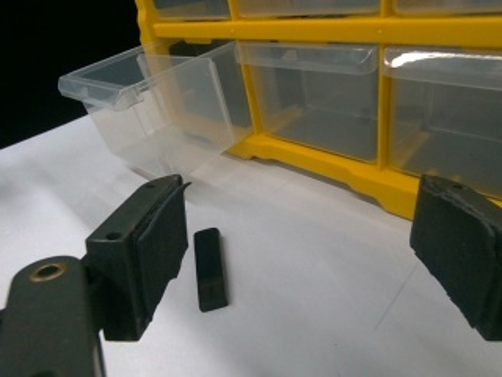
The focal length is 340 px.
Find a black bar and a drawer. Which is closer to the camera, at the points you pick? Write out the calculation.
Black bar: at (209, 267), depth ≈ 20.7 cm
Drawer: at (152, 110), depth ≈ 23.3 cm
Comparison: 20.7 < 23.3
Answer: black bar
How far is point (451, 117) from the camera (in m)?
0.185
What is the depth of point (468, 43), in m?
0.153
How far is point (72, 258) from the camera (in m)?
0.069
